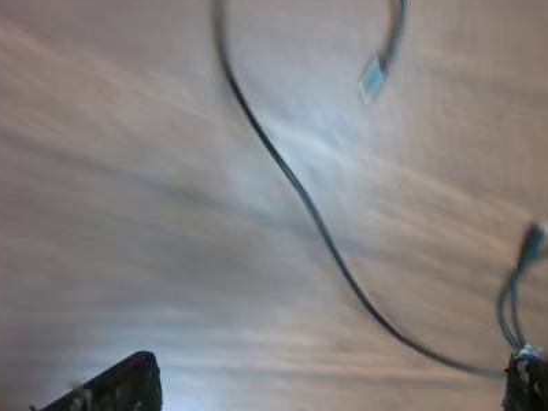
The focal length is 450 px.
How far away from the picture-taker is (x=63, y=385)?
358mm

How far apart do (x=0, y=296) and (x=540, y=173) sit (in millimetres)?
457

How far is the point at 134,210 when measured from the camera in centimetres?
35.3

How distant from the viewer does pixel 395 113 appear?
36.8 centimetres

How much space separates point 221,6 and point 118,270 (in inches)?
8.44

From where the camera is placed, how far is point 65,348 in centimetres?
35.6

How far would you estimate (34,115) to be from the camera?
0.341m

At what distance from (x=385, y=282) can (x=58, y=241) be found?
25.9 centimetres

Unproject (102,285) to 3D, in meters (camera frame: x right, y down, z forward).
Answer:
(-0.128, 0.061, 0.355)

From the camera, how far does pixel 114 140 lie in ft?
1.142

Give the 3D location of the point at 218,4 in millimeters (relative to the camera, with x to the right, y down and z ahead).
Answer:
(-40, -151, 348)

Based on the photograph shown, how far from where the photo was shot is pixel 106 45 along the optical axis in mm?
342

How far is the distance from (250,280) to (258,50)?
18.2 cm

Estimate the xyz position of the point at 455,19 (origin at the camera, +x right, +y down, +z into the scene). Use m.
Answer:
(0.156, -0.160, 0.368)

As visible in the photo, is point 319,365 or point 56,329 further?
point 319,365

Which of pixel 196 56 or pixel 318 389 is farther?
pixel 318 389

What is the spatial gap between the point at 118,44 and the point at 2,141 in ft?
0.347

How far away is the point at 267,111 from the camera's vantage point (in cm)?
35.8

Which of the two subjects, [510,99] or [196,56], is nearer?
[196,56]

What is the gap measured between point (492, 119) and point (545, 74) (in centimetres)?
6.9

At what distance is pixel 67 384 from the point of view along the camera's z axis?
35.8 centimetres
